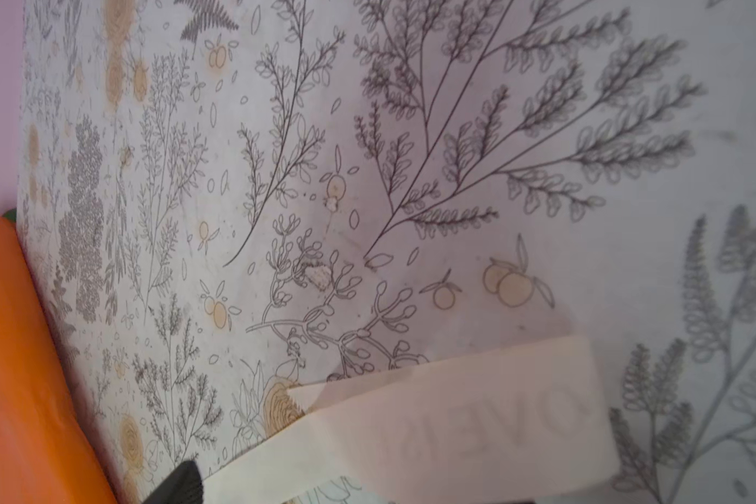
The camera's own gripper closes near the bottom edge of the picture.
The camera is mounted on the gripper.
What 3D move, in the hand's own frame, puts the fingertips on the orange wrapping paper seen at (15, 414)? Left by 10.7 inches, down by 6.0 inches and forward by 6.6 inches
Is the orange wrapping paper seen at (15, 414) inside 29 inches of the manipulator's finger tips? Yes
